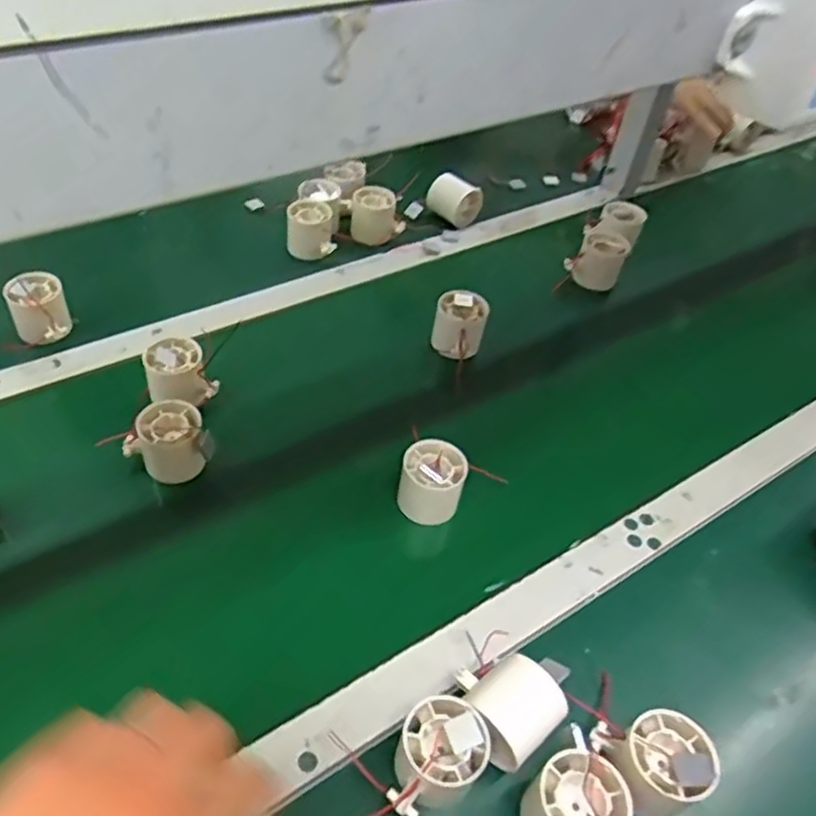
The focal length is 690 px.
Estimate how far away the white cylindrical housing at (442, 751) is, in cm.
44.5
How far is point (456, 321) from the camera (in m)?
0.722
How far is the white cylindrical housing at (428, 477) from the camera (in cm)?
60.2
